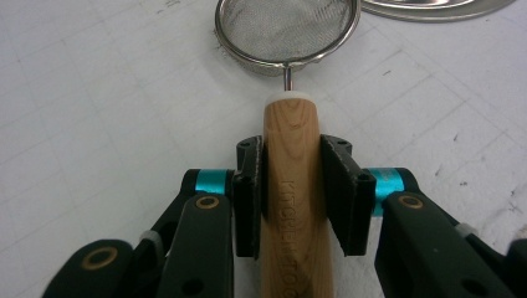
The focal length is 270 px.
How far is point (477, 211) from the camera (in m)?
0.102
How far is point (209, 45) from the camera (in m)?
0.144
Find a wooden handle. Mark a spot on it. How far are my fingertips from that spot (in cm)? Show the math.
Where the fingertips would meet: at (284, 169), depth ≈ 11.2 cm
Wooden handle: at (295, 251), depth ≈ 7.5 cm
Forward = object depth - fingertip depth = 7.5 - 11.2 = -3.7 cm
Right of the fingertips ≈ 0.0 cm
Down from the fingertips ≈ 2.0 cm
Total distance = √(forward² + right² + down²) = √((-3.7)² + 0.0² + 2.0²) = 4.2 cm
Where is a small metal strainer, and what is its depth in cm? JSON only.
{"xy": [279, 34], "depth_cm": 13.8}
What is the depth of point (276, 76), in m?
0.132
